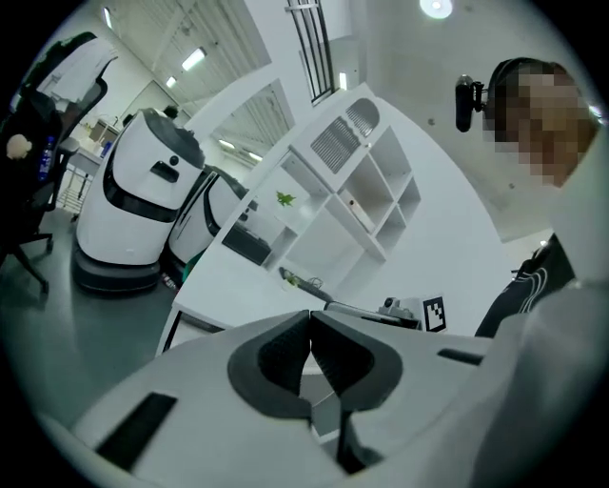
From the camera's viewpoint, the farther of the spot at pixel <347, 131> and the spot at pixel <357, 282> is the spot at pixel <357, 282>.
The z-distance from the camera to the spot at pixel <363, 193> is 100.2 centimetres.
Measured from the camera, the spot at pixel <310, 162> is 56.6 centimetres away.
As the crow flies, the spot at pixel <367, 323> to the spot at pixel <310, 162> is 62.4 centimetres.
